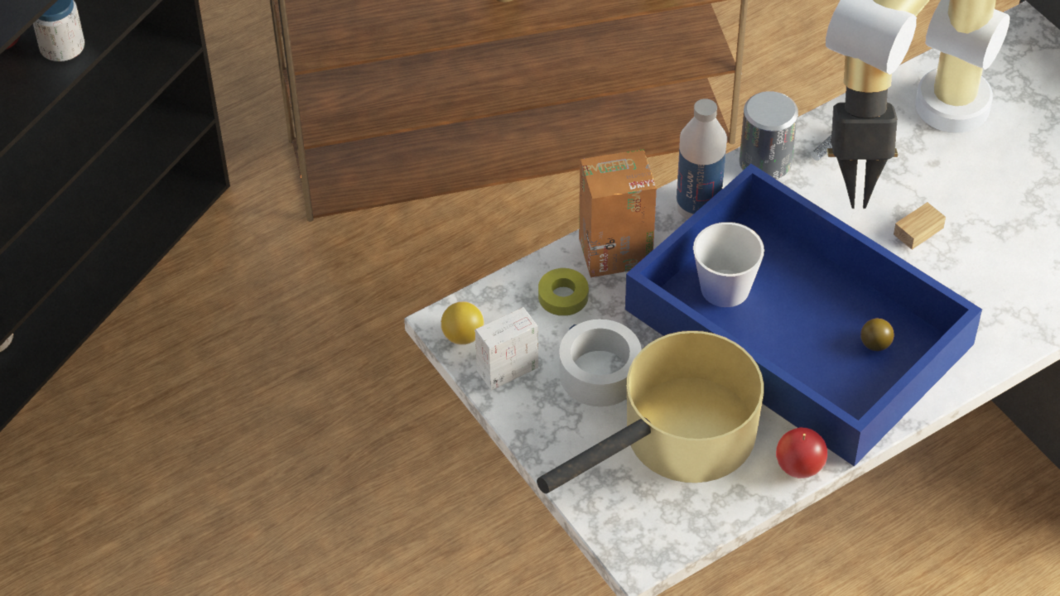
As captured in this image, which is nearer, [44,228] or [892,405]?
[892,405]

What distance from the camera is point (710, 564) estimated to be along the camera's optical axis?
375.0cm

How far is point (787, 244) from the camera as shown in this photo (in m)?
3.05

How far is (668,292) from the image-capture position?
299.5 centimetres

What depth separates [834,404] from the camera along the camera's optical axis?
2.79m

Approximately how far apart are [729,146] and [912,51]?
0.46m

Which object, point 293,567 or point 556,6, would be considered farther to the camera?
point 556,6

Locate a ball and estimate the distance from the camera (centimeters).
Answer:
(877,334), 289.9 centimeters

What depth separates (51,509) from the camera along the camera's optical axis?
3833mm

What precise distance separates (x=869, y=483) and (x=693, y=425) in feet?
3.52

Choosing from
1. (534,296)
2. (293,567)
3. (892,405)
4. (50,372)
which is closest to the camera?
(892,405)

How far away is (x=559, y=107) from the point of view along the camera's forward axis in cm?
440.6

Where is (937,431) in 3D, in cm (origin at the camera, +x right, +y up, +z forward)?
(71.3, -23.4, 391.7)

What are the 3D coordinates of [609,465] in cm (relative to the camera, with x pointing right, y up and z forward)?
(10.1, -21.1, 282.4)

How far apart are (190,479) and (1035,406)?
1458 mm

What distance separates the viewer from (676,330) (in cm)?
292.2

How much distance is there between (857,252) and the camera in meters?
2.97

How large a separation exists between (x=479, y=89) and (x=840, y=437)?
155.8 cm
